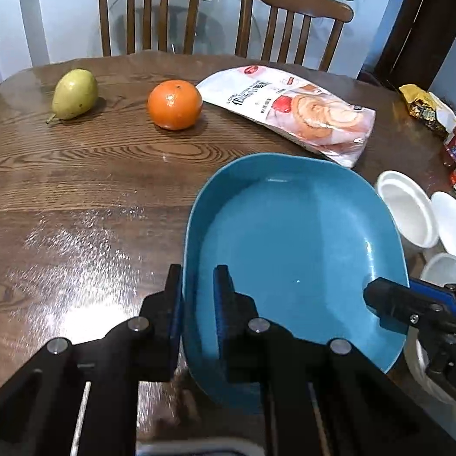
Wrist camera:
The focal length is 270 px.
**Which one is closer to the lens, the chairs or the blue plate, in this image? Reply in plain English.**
Pretty sure it's the blue plate.

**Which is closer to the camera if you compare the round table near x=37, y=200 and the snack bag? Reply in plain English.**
Looks like the round table.

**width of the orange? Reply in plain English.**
6.0 cm wide.

